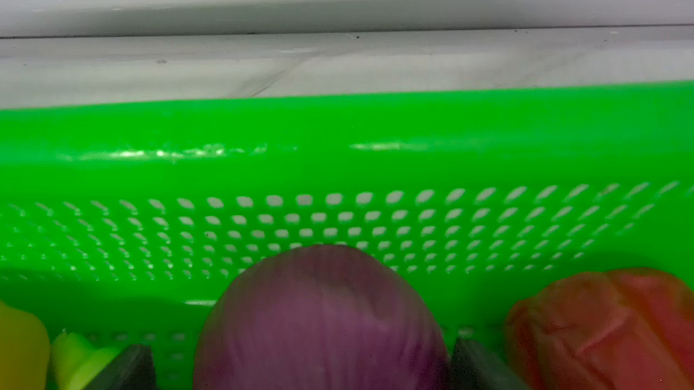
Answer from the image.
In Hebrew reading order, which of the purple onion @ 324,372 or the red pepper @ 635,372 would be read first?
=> the red pepper
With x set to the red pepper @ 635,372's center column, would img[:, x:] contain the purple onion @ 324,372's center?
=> no
